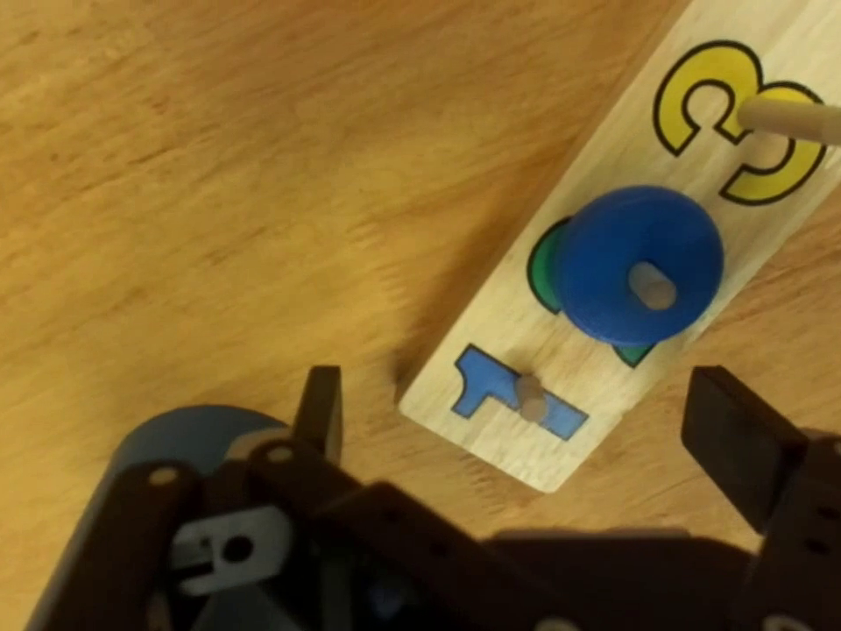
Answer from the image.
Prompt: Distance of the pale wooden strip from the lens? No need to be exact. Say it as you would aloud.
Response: Seventeen centimetres

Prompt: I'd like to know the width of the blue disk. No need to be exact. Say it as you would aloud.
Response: Four centimetres

